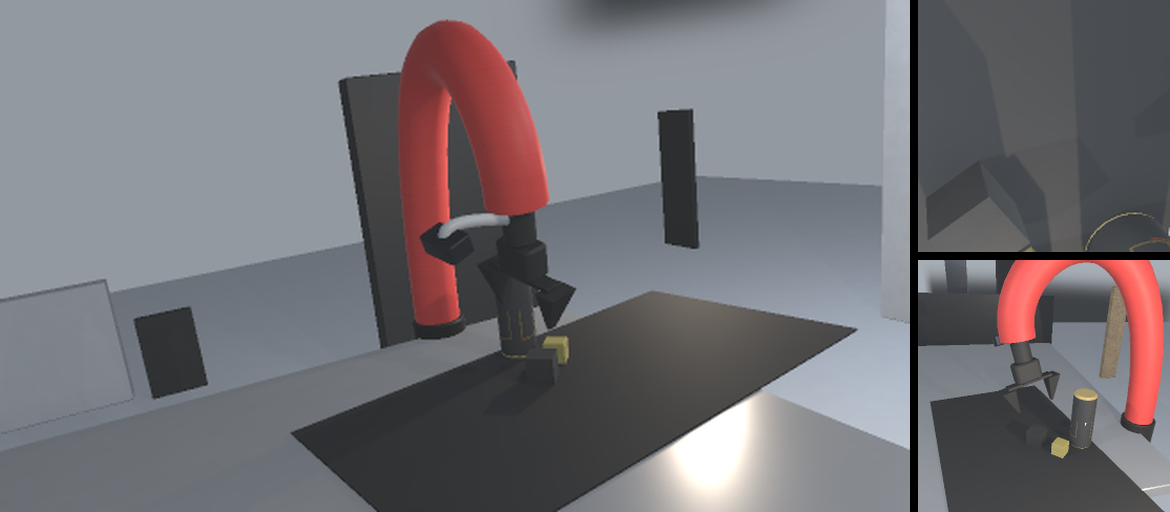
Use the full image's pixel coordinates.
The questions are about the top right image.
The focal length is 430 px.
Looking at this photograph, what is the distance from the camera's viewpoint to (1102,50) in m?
0.225

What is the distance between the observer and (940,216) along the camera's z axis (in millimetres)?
210

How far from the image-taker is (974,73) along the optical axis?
21.1 centimetres

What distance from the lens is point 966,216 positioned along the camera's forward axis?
0.660 ft
